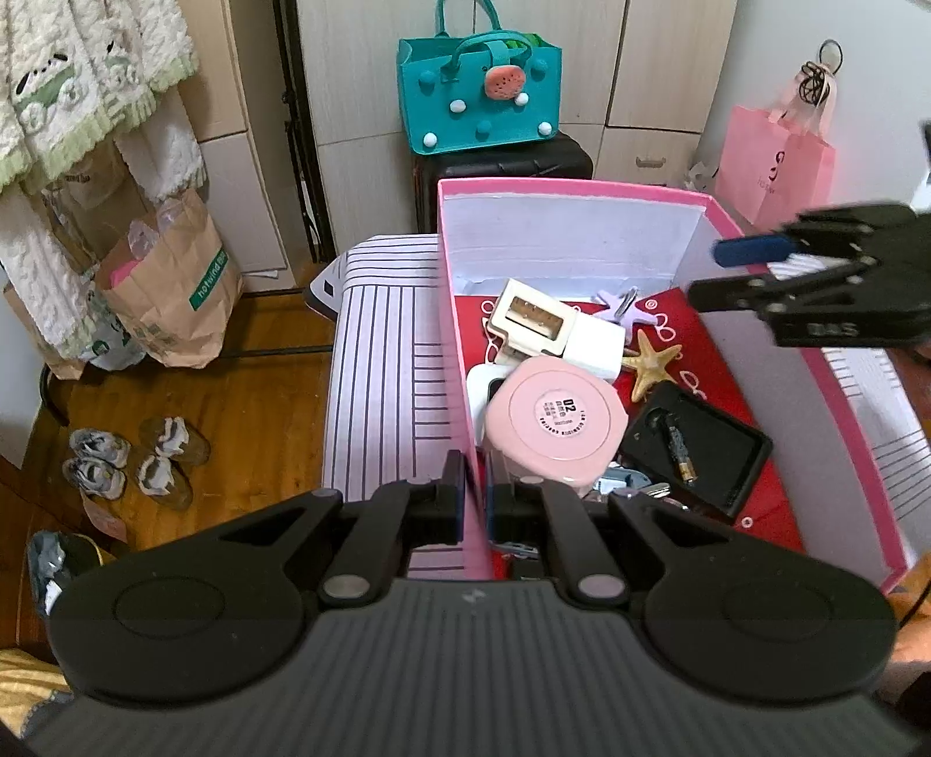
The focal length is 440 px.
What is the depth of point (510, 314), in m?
0.288
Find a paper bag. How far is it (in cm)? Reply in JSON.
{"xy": [176, 300], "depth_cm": 76.2}
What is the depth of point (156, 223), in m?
0.747
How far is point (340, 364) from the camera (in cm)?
29.8
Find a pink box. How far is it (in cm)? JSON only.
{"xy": [570, 237], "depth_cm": 29.5}
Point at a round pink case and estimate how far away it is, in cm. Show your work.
Pixel: (554, 418)
Opposite edges: (495, 394), (615, 454)
Size in the image = sqrt((615 - 495)^2 + (454 - 394)^2) = 134 px
Physical size ≈ 7.1 cm
Distance from the camera = focal length * physical size / size in the image = 440 * 7.1 / 134 = 23.3 cm
